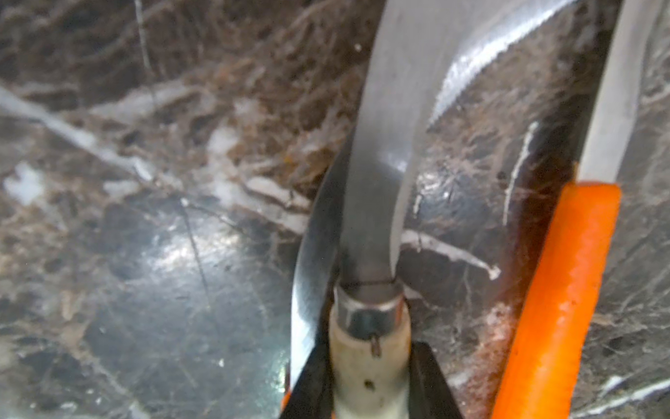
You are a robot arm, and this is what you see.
- Depth to pixel [132, 25], please. In millimeters, please. Reply in plain English.
- Roughly 63 mm from the viewpoint.
- How much distance lies between pixel [164, 259] and pixel [636, 2], point to point? In millimeters, please. Reply in plain English.
- Just about 120 mm.
- If you stretched a string from pixel [132, 25] straight to pixel [579, 247], how long would it be? In millimeters, please. Reply in plain English.
- Roughly 108 mm.
- Compute the depth of pixel [200, 246] in camera coordinates. In millimeters, please. Reply in plain English.
- 87 mm.
- What depth would a depth sensor at the camera report for pixel [579, 247]? In millimeters, please. Reply in plain English.
- It's about 77 mm away.
- How far do you reckon pixel [144, 133] is from pixel [200, 246]? In millimeters, please. Reply in plain English.
- Approximately 28 mm.
